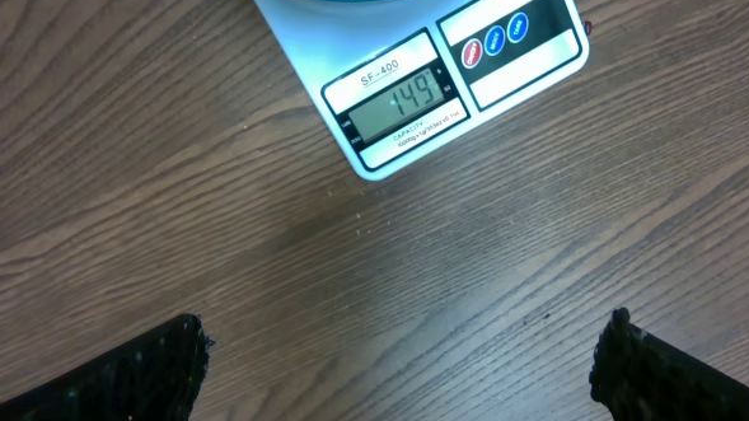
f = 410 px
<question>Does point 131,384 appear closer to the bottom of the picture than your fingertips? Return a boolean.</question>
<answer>True.</answer>
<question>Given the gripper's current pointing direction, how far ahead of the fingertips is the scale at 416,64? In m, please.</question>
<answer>Estimated 0.167 metres.</answer>
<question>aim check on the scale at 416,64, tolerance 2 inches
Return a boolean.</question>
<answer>true</answer>
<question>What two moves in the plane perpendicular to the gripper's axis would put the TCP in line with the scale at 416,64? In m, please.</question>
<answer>The gripper should go 0.004 metres right and 0.036 metres up.</answer>
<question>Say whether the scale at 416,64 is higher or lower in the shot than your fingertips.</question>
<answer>The scale at 416,64 is higher in the shot.</answer>
